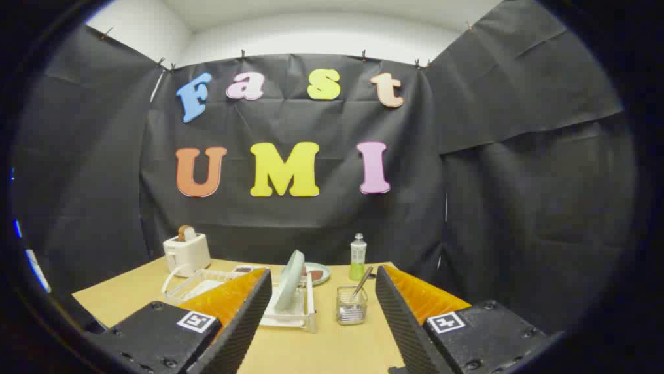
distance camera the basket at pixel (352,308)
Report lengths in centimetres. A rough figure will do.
44 cm
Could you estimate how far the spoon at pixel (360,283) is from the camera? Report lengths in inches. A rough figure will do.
20 in
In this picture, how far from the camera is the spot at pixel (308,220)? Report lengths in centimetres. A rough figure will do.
103 cm
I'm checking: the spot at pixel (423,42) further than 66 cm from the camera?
yes
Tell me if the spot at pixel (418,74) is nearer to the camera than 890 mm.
no
